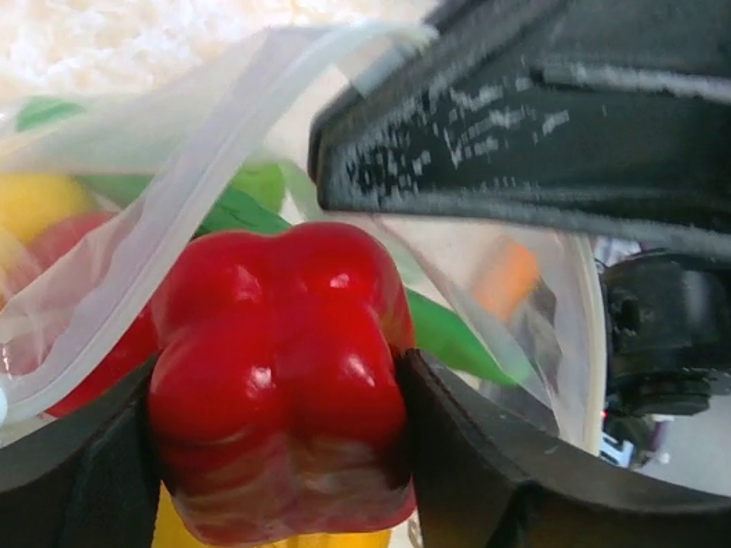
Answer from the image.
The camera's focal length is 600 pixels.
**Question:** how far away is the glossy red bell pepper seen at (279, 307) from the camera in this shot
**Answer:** 4.4 inches.

